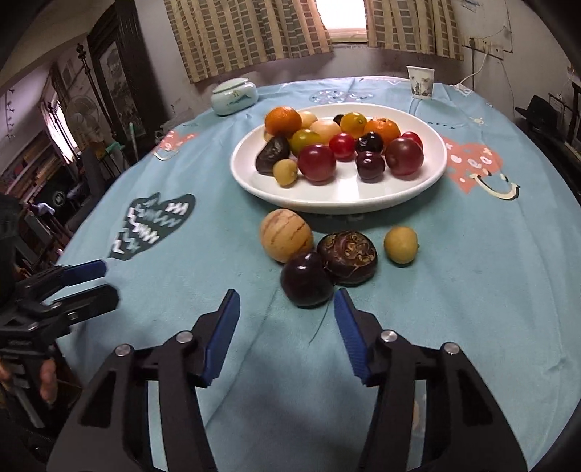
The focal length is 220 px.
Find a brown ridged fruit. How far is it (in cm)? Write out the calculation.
Pixel: (348, 258)
Endpoints: (338, 232), (361, 284)
Apparent span = √((361 - 338)² + (284 - 232)²) = 57 px
Real span ≈ 4.0 cm
Distance from the camera = focal length · real span / apparent span = 220 · 4.0 / 57 = 15.4 cm
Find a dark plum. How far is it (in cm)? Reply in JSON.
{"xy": [307, 280], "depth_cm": 13.1}
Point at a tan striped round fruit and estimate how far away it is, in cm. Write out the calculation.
Pixel: (286, 235)
Endpoints: (262, 245), (306, 222)
Apparent span = √((306 - 262)² + (245 - 222)²) = 50 px
Real span ≈ 3.6 cm
Distance from the camera = focal length · real span / apparent span = 220 · 3.6 / 50 = 15.8 cm
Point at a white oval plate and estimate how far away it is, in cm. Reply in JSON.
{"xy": [363, 200], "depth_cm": 15.4}
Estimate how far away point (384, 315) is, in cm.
12.9
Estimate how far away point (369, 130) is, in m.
0.228
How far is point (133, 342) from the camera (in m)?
0.145
